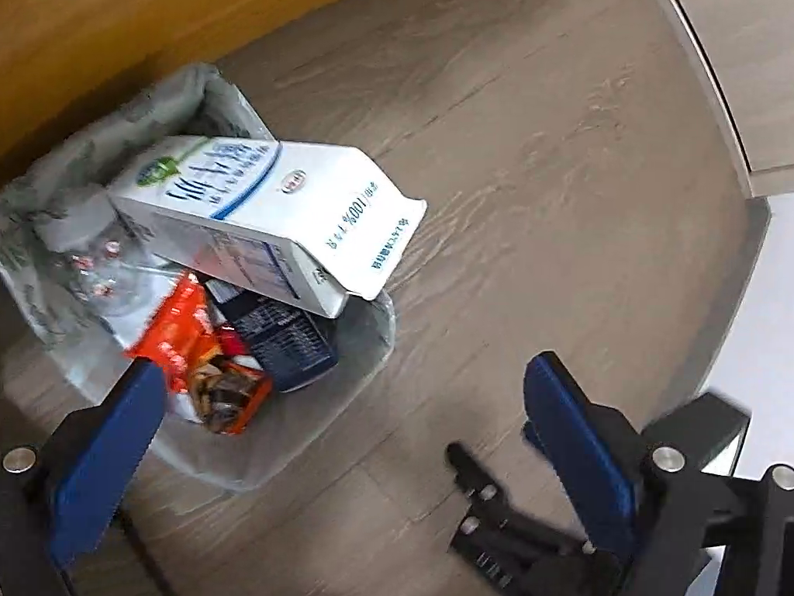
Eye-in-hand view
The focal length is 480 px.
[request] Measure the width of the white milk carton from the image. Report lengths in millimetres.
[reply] 98 mm
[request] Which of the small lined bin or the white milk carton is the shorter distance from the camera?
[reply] The white milk carton
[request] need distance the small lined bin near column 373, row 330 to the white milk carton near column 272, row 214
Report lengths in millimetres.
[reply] 165 mm
